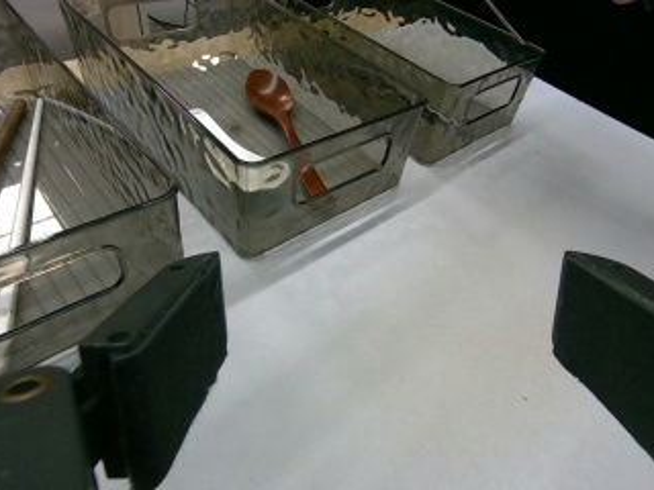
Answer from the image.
[request] Can you tell me which is farther away, the spot at column 137, row 76 or the spot at column 129, row 156?
[reply] That's the spot at column 137, row 76.
[request] Calculate the distance from the spot at column 129, row 156 to the counter near column 452, row 307.
[reply] About 210 mm.
[request] please estimate depth for the counter near column 452, row 307
[reply] Approximately 281 mm.
[request] Where along the depth axis is the spot at column 407, row 452, counting from the camera?
[reply] 217 mm, roughly.
